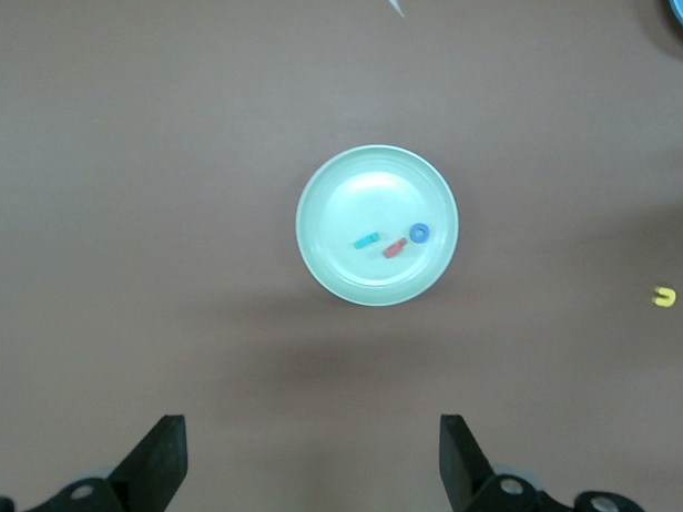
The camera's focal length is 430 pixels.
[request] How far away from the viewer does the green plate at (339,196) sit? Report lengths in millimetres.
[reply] Approximately 542 millimetres.
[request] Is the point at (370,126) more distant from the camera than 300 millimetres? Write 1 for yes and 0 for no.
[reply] 1
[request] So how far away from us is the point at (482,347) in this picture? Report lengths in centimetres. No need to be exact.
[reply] The point at (482,347) sits about 58 centimetres away.
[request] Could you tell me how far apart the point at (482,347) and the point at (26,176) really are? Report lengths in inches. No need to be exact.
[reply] 25 inches or so.
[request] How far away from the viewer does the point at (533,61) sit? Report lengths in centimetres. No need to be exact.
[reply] The camera is 52 centimetres from the point at (533,61).
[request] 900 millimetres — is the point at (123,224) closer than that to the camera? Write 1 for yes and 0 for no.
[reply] 1
